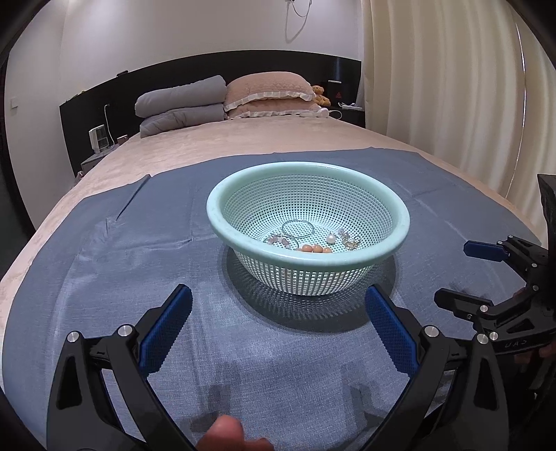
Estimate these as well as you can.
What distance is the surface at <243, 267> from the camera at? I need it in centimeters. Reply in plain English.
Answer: I'd say 23 cm.
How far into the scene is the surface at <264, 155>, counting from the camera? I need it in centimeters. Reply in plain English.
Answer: It's roughly 52 cm from the lens.
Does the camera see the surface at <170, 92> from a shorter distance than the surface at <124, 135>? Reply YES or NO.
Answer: YES.
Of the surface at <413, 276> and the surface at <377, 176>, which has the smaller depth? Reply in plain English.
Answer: The surface at <413, 276>, by the look of it.
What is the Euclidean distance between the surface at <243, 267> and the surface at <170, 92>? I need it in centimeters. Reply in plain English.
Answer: Straight line: 136 cm.
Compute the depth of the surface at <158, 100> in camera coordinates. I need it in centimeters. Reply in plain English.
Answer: That's 103 cm.
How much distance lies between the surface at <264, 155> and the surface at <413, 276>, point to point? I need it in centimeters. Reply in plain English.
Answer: 44 cm or so.
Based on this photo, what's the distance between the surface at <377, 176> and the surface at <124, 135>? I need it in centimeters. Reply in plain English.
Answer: They're about 187 cm apart.
